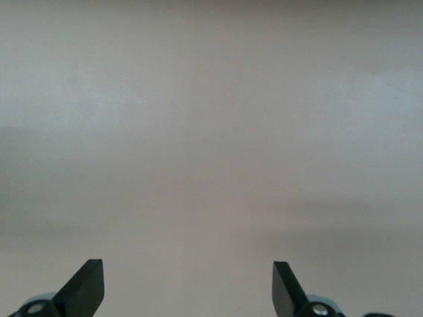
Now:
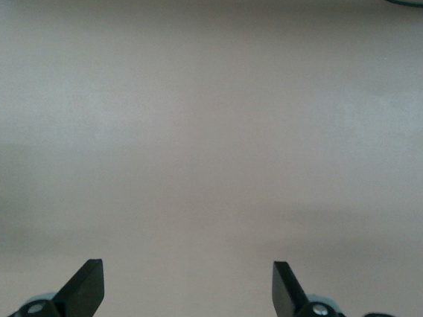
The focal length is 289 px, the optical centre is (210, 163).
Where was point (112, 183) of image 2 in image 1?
[109, 165]
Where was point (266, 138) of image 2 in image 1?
[261, 118]
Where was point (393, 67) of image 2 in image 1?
[389, 45]
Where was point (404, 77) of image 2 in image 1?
[399, 55]
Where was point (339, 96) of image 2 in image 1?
[334, 75]
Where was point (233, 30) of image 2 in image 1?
[227, 9]
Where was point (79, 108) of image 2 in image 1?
[74, 90]
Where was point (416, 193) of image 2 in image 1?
[410, 171]
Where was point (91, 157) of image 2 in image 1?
[88, 139]
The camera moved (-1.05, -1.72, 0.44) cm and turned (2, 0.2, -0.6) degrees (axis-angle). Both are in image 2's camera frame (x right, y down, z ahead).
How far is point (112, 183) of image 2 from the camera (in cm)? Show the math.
In image 1: (109, 165)
Lens distortion: small
Corrected for the turn = (109, 165) rotated by (-2, -0.2, 0.6) degrees = (108, 174)
Disparity in y = 174 - 183 = -9 px, too small to triangulate
Depth: about 55.8 cm
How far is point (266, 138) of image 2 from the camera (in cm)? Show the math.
In image 1: (261, 118)
Lens distortion: small
Corrected for the turn = (261, 118) rotated by (-2, -0.2, 0.6) degrees = (260, 129)
Disparity in y = 129 - 138 = -9 px, too small to triangulate
Depth: about 55.3 cm
